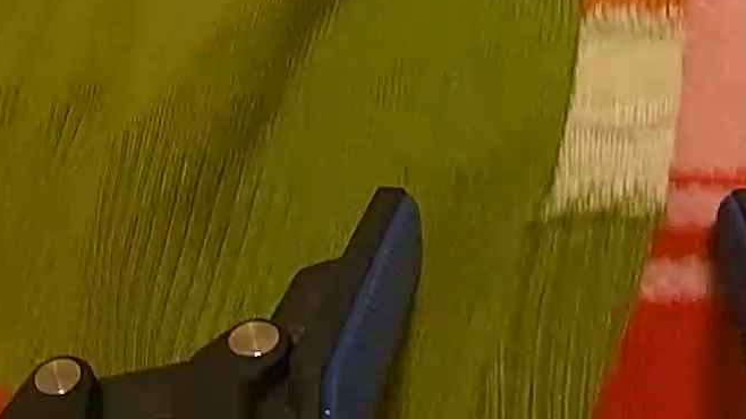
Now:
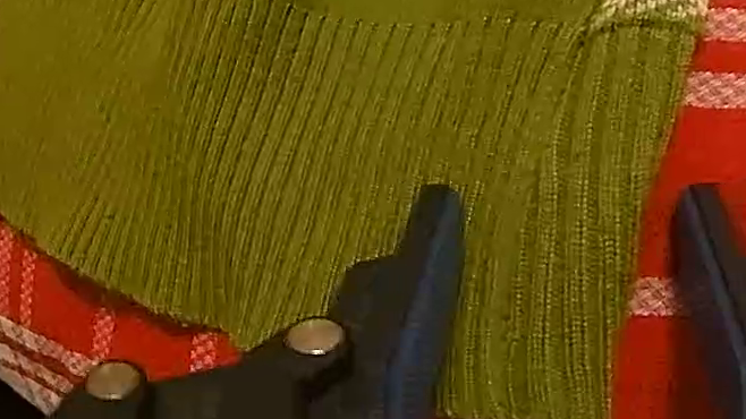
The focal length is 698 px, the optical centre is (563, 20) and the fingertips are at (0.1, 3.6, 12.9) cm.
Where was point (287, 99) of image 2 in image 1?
[224, 268]
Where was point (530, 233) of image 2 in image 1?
out of view
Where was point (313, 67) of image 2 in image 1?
[250, 235]
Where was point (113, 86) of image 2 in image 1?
[51, 225]
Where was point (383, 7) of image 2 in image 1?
[322, 172]
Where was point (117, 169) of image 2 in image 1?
[59, 314]
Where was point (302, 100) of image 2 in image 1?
[239, 271]
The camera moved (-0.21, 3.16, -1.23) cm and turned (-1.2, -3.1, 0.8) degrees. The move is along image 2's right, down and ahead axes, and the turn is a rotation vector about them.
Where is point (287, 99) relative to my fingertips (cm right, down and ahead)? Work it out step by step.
Same point in image 1: (224, 268)
Lens distortion: too large to triangulate
Depth by eye ≈ 14.2 cm
Right of the camera ≈ -6.0 cm
Down from the camera ≈ 1.7 cm
Offset = (right, down, depth) - fingertips = (-6.0, 1.7, 14.2) - (0.1, 3.6, 12.9) = (-6.1, -1.9, 1.3) cm
Is that point where the fingertips would close? no
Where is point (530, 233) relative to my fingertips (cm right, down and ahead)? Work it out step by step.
Same point in image 1: out of view, so can't triangulate
Depth by eye ≈ 11.9 cm
Right of the camera ≈ -0.6 cm
Down from the camera ≈ 3.8 cm
Offset = (right, down, depth) - fingertips = (-0.6, 3.8, 11.9) - (0.1, 3.6, 12.9) = (-0.7, 0.2, -1.0) cm
Is that point where the fingertips would close? yes
